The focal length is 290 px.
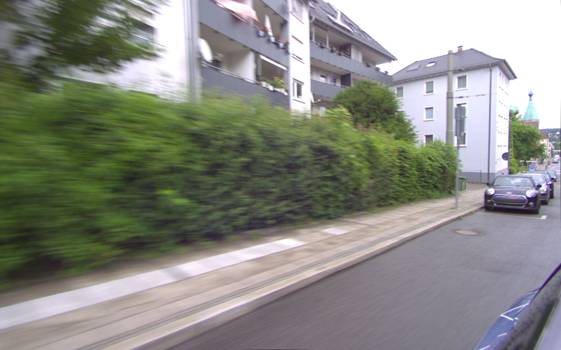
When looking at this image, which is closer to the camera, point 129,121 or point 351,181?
point 129,121

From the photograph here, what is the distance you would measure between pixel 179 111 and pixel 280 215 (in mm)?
3465

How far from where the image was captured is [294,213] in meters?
7.16

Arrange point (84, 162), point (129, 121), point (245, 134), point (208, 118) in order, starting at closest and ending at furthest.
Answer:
point (84, 162)
point (129, 121)
point (208, 118)
point (245, 134)

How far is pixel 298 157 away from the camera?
6826mm

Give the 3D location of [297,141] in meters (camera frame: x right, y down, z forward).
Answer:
(0.49, -0.67, 6.77)

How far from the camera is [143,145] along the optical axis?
13.7 ft

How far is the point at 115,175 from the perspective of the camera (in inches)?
160

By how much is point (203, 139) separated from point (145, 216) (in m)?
1.50

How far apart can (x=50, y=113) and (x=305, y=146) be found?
4.33m

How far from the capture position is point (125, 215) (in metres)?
4.26

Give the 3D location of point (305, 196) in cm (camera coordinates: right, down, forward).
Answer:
(72, 60, 730)

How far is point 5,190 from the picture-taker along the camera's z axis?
291 cm

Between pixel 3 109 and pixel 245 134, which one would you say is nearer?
pixel 3 109

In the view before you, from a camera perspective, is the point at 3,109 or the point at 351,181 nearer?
the point at 3,109

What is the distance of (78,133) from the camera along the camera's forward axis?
372cm

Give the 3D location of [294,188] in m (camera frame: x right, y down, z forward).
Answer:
(0.40, 0.37, 6.73)

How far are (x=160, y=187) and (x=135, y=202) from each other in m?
0.41

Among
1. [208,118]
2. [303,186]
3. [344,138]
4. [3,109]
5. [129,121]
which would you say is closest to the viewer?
[3,109]

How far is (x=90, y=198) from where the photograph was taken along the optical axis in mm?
3699

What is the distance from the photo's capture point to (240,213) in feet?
19.0

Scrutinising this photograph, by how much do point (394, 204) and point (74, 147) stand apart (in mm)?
10321

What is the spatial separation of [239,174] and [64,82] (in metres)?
3.03
